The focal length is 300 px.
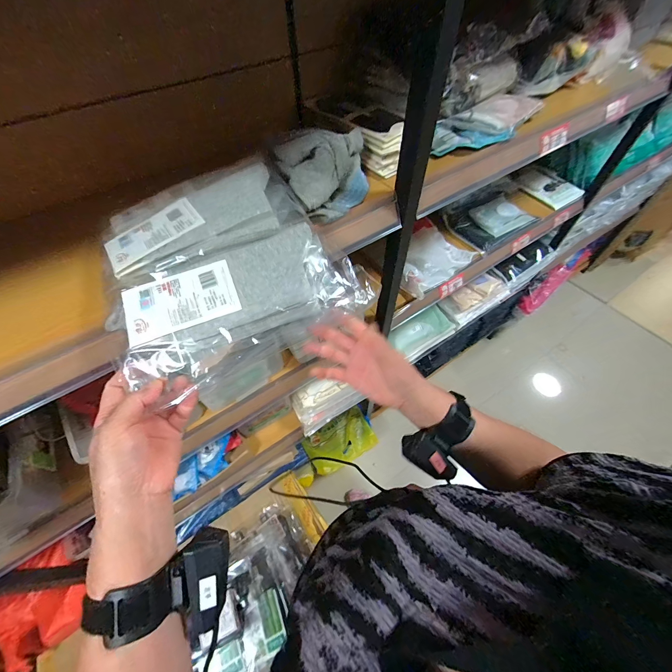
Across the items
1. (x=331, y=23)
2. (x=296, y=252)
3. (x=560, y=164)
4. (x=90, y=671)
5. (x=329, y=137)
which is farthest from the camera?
(x=560, y=164)

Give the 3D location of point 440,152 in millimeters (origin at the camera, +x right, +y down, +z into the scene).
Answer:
(188, -332, 551)

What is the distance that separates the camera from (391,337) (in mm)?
1102

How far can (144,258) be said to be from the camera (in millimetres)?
339

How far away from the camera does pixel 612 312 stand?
6.654ft

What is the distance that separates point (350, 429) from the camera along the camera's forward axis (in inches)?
50.71

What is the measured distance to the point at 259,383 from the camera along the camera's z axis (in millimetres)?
655

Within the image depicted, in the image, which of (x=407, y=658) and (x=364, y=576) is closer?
(x=407, y=658)

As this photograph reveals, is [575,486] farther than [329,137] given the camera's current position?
No

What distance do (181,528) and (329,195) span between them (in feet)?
3.821

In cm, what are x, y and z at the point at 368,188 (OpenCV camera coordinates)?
(5.2, -24.0, 49.5)

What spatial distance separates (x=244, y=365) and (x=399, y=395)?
13.96 inches

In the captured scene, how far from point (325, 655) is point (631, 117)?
1631 mm

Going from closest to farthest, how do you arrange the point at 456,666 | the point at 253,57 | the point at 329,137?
1. the point at 456,666
2. the point at 329,137
3. the point at 253,57

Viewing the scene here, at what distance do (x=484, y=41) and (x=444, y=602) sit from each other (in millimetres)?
791

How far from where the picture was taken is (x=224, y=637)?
586 millimetres

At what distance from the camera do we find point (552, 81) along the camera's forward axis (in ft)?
2.173

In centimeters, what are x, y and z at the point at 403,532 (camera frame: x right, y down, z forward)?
(5.3, 15.4, 24.1)

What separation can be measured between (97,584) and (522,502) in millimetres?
319

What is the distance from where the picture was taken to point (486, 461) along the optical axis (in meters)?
0.357

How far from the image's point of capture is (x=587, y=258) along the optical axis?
2030 mm

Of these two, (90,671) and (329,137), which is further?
(329,137)

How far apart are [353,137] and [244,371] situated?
45.2 centimetres
